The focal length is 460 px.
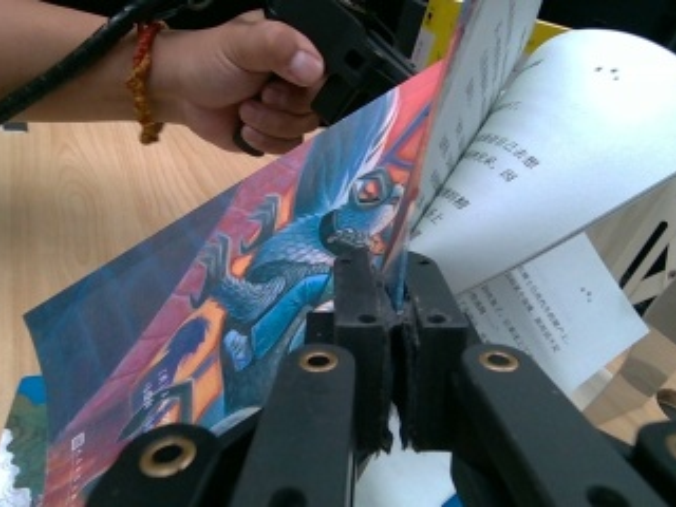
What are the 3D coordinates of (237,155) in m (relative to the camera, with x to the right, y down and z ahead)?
(-0.118, -0.115, 0.541)

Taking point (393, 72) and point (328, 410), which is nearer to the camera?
point (328, 410)

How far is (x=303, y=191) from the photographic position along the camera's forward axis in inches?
6.23

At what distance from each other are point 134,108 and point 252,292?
8.29 inches

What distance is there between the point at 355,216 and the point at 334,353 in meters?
0.071

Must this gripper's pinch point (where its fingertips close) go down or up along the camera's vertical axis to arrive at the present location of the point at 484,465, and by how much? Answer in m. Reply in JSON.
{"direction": "down", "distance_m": 0.024}

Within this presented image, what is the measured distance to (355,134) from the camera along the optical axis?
152 millimetres

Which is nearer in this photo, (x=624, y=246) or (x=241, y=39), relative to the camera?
(x=241, y=39)

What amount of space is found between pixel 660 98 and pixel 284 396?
0.354 feet

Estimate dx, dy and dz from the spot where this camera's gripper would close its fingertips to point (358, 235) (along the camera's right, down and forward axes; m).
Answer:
(-0.004, -0.012, 0.021)

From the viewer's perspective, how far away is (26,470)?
0.186 metres

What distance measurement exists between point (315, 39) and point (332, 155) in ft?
0.345

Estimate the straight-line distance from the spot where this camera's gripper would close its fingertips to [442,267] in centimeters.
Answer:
1.9

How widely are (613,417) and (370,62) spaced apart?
297 millimetres

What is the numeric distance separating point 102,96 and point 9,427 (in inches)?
7.84

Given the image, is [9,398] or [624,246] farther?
[624,246]

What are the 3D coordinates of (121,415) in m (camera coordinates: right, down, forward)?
(-0.071, 0.053, 0.151)

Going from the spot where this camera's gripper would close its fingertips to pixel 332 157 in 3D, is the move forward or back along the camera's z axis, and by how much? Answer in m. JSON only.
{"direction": "forward", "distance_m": 0.043}

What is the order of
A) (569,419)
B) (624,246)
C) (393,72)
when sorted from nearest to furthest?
(569,419)
(393,72)
(624,246)

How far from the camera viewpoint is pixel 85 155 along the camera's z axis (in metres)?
0.458

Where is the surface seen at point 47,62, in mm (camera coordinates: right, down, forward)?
(-174, -115, 275)

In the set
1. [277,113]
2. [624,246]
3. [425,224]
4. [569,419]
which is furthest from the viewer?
[624,246]

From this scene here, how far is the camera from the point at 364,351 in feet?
0.252

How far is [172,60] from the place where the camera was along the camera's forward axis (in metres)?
0.270

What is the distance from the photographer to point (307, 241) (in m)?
0.145

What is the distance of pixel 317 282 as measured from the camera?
133 millimetres

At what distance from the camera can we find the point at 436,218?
0.403 feet
